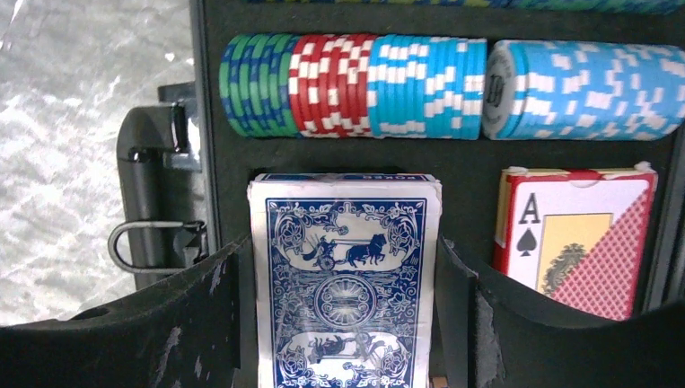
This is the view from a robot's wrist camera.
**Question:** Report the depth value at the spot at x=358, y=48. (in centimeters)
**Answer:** Its depth is about 14.1 centimeters.

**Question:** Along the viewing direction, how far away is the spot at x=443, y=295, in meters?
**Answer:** 0.122 meters, roughly.

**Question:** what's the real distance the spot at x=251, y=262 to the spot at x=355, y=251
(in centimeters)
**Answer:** About 3.6 centimeters apart.

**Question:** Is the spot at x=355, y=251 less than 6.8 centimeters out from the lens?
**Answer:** No.

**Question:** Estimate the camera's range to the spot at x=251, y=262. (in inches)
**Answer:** 5.3 inches.

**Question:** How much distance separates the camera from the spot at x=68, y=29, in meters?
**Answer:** Estimated at 0.199 meters.

